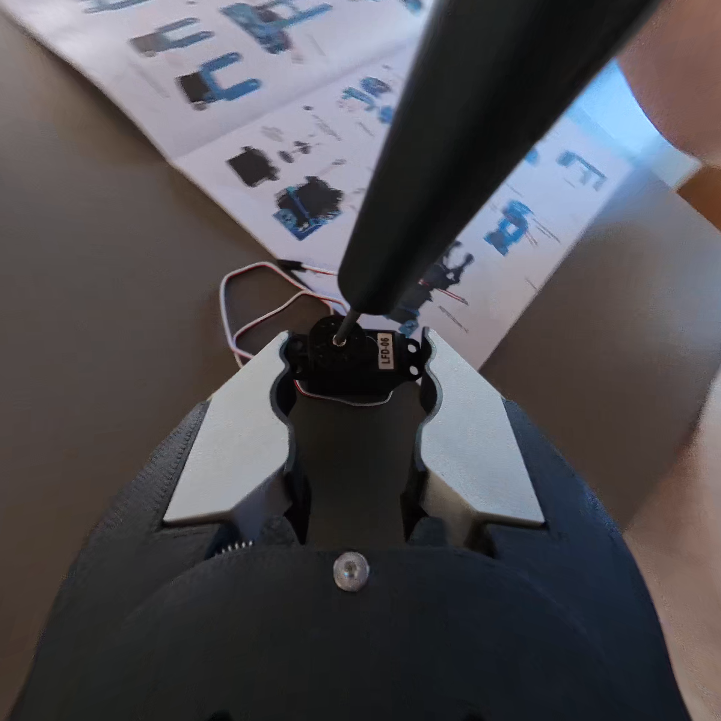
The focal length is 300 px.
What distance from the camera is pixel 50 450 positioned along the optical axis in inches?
4.78

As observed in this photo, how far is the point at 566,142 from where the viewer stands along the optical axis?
25.3 centimetres

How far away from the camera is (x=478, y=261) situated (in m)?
0.20

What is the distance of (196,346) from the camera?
145 millimetres

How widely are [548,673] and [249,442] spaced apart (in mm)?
69

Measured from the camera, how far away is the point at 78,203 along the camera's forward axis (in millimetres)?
156

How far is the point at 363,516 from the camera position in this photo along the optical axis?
0.445ft

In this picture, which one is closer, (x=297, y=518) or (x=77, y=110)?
(x=297, y=518)

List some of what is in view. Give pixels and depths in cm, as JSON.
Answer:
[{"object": "folded instruction sheet", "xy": [296, 128], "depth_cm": 19.7}, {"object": "small black servo motor", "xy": [367, 361], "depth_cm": 11.8}, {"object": "brown table", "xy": [97, 273], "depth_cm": 14.7}, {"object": "black screwdriver", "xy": [460, 148], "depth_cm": 3.9}]

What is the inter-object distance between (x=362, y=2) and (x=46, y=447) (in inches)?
14.22

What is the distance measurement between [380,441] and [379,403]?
18 mm

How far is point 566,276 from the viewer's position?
205mm

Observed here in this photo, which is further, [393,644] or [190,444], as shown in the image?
[190,444]

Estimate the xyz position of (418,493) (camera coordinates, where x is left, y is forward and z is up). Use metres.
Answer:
(-0.014, 0.074, -0.033)

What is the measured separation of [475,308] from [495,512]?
14.2cm

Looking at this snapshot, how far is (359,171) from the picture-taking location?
198 millimetres

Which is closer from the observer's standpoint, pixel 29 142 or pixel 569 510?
pixel 569 510

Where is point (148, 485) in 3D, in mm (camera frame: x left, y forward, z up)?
(48, 68, -28)
